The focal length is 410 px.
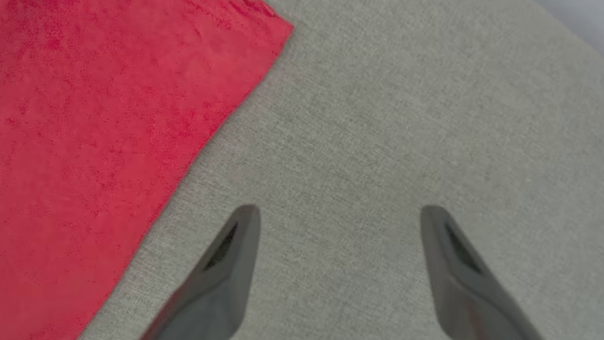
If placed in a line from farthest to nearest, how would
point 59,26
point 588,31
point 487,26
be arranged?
point 588,31, point 487,26, point 59,26

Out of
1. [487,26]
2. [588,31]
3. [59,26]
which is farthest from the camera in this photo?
[588,31]

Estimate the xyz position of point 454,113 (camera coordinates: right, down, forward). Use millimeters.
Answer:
(95, -36, 252)

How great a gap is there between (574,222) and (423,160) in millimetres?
128

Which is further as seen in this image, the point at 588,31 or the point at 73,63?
the point at 588,31

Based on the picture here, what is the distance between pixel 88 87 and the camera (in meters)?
0.213

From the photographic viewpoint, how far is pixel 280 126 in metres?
0.230

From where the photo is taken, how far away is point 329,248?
0.774 ft

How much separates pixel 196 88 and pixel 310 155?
0.230 feet

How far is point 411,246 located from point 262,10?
0.530 ft

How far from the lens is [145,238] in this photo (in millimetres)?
219

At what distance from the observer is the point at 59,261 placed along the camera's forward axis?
21.2cm

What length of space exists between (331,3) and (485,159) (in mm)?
135

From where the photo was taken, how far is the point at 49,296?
8.36 inches

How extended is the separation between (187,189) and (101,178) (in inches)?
1.67

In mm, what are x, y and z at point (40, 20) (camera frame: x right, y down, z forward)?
(-128, -73, 210)

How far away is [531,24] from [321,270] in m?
0.216

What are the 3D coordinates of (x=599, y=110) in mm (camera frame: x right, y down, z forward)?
(216, -44, 281)

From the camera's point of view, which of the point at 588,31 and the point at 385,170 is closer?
the point at 385,170

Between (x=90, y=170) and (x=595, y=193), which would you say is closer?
(x=90, y=170)

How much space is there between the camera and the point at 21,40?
208 millimetres

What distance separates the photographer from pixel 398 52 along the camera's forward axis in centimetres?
24.5

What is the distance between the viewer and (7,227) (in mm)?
208
